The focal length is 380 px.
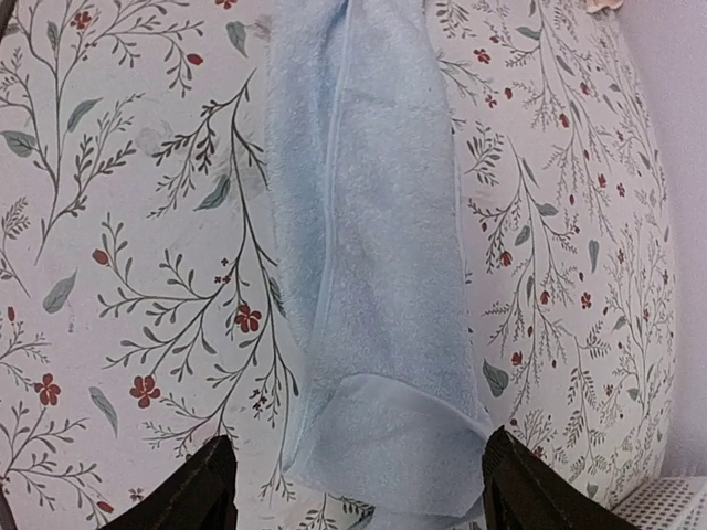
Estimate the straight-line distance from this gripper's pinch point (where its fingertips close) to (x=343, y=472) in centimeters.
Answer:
11.8

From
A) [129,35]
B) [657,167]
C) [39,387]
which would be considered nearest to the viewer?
[39,387]

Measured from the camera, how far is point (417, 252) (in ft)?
0.765

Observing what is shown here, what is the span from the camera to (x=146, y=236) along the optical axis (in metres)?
0.185

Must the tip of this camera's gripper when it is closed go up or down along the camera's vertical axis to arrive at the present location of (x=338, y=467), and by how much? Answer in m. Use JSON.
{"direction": "down", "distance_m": 0.063}

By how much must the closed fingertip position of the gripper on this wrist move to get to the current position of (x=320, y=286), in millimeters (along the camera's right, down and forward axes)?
(-19, -40, 102)

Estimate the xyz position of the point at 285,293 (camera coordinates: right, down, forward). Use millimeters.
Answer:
(-37, 16, 198)

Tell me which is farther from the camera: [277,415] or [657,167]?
[657,167]

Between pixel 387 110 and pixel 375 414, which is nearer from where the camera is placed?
pixel 375 414

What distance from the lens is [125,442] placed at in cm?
17.1

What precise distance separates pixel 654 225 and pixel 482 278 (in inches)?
11.76

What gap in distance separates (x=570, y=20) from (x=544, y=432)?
45.3 cm

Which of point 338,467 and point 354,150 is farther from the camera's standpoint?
point 354,150

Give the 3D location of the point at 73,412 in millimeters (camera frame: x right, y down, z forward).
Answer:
(-161, 86, 162)

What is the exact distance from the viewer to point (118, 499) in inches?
6.47

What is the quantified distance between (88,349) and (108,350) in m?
0.013

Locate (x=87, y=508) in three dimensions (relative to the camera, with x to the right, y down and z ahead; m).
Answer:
(-0.165, 0.151, 0.156)

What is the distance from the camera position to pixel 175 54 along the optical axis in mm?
194

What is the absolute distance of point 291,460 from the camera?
200mm

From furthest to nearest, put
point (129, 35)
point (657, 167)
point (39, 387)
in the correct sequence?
point (657, 167) > point (129, 35) > point (39, 387)

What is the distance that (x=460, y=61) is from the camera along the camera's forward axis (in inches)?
10.49

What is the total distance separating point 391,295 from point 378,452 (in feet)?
0.303

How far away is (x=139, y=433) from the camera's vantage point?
0.175m

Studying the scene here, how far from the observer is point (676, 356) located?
0.372 meters

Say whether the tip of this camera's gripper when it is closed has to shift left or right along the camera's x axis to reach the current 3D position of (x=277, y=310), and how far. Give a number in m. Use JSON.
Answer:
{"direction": "left", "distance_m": 0.045}

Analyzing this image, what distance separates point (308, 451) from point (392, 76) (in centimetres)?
24.5

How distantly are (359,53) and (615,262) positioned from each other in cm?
31.0
